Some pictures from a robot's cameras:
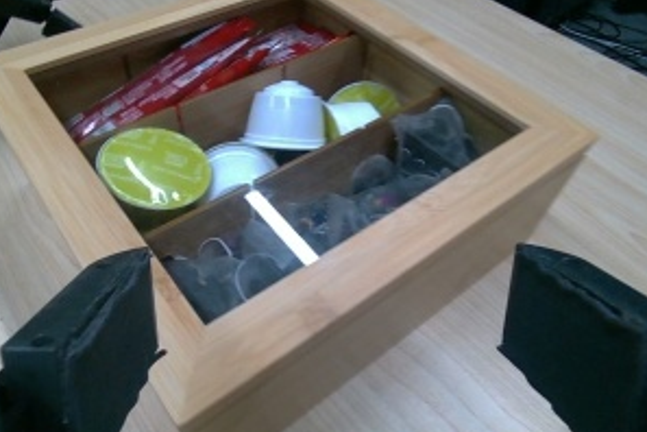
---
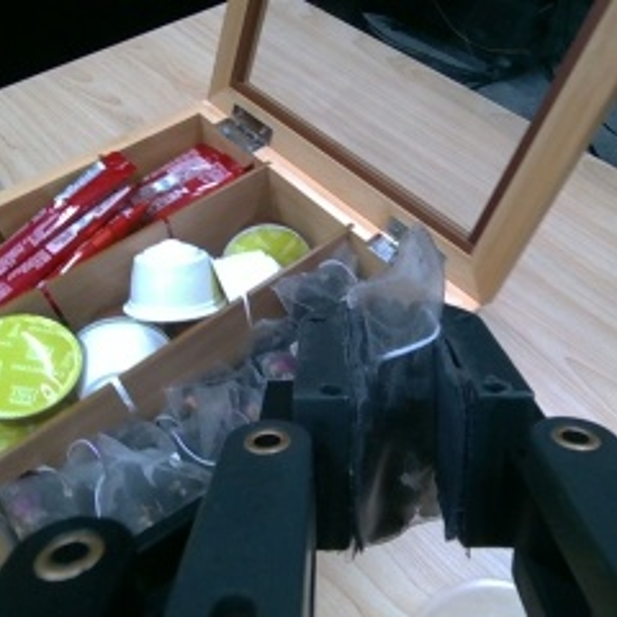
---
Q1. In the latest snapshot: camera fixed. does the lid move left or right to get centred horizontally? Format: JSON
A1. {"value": "left"}

